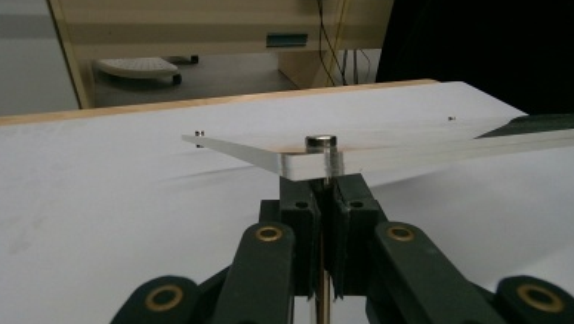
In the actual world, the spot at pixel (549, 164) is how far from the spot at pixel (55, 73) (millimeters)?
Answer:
Roughly 1417 mm.
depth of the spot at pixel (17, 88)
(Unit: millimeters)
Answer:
1093 mm or so.
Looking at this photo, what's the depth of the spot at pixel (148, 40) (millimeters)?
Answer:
About 1238 mm.
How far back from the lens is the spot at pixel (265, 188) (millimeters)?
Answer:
Around 305 mm.
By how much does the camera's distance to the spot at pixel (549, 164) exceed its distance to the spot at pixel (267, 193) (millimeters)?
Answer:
Approximately 107 mm.
